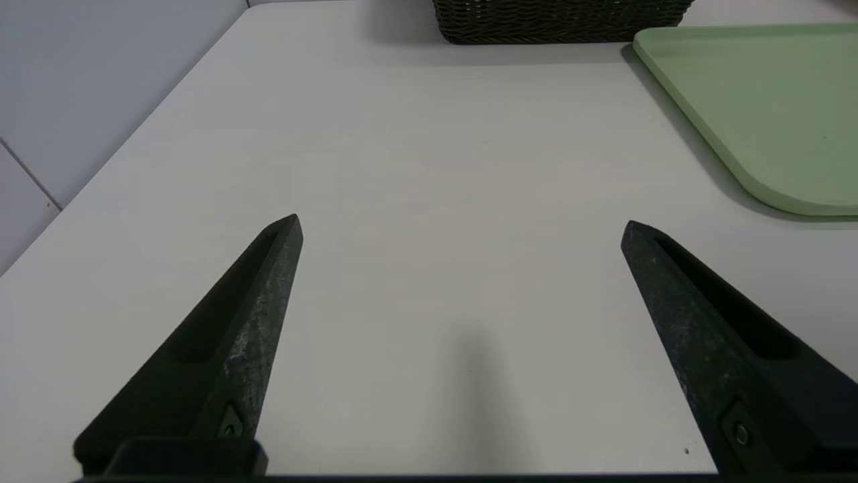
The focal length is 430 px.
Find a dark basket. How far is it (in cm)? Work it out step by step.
Pixel: (474, 21)
Edges: (438, 21), (679, 21)
Size in the image = 679 − 438 = 241 px
Physical size ≈ 23.1 cm
Distance from the camera = focal length × physical size / size in the image = 430 × 23.1 / 241 = 41.2 cm
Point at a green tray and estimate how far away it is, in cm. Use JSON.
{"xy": [761, 81], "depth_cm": 35.7}
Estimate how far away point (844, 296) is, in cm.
21.2
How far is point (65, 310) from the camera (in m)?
0.225
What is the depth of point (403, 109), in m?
0.353
